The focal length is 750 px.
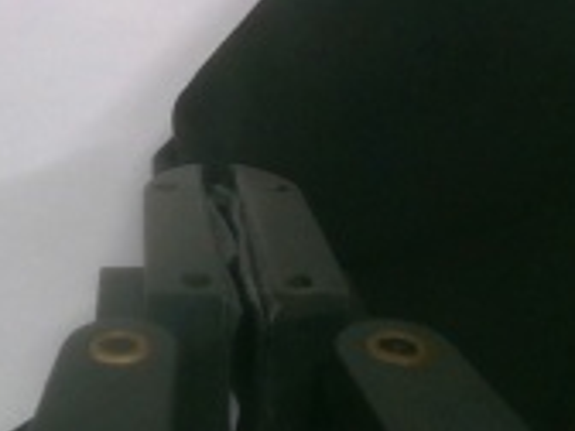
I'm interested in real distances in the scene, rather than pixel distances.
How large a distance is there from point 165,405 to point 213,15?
0.359 ft

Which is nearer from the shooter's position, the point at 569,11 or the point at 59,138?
the point at 59,138

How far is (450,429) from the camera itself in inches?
2.56

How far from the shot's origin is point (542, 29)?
197mm

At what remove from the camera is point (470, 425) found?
66mm

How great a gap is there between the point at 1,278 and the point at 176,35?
63 millimetres

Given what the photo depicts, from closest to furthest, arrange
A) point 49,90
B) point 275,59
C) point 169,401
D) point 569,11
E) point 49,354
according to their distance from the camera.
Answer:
1. point 169,401
2. point 49,354
3. point 49,90
4. point 275,59
5. point 569,11

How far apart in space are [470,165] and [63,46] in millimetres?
91

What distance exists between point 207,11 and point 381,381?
4.18 inches

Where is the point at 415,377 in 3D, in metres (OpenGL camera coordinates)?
(0.011, -0.015, -0.072)

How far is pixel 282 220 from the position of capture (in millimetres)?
96

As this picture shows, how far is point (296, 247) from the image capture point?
8.9cm

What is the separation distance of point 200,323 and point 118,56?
80 millimetres

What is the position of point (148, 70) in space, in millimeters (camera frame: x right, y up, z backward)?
(-27, 29, -144)

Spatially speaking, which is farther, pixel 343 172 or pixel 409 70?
pixel 409 70

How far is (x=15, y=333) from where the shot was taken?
11.2 cm

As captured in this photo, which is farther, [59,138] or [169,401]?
[59,138]

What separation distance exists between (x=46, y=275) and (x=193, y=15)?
6.6cm

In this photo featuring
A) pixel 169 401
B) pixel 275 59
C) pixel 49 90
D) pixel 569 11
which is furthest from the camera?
pixel 569 11

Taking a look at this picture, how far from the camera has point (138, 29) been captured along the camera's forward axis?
0.15 meters

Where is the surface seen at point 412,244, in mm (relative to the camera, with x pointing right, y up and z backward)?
(23, -5, -150)

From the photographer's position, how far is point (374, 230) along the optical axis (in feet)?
0.48

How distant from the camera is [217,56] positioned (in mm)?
147
